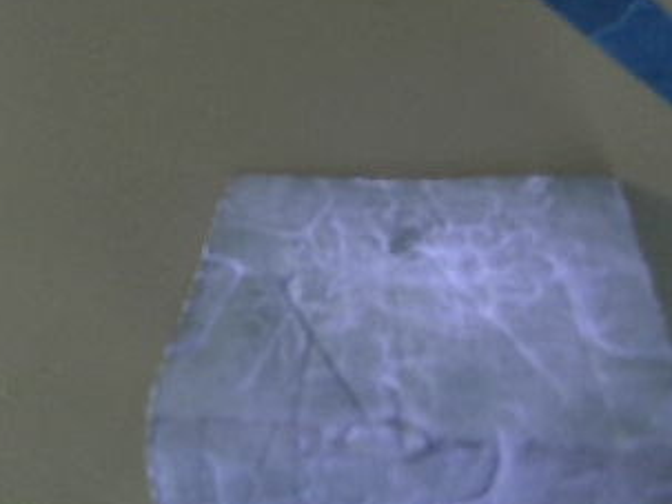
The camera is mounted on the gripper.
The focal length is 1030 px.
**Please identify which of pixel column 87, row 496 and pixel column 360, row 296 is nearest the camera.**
pixel column 360, row 296

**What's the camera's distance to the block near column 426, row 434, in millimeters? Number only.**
118

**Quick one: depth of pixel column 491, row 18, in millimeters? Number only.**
150

